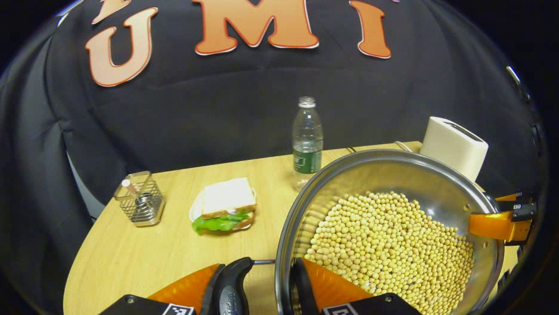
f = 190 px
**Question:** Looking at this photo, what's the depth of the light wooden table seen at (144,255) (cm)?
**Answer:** 23 cm

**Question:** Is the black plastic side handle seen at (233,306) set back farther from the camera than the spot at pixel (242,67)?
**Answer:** nope

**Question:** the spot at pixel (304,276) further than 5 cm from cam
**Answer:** yep

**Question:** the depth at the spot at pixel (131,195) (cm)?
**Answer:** 29 cm

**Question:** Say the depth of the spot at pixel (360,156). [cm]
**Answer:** 18 cm

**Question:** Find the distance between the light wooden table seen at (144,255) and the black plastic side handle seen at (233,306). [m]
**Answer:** 0.29 m

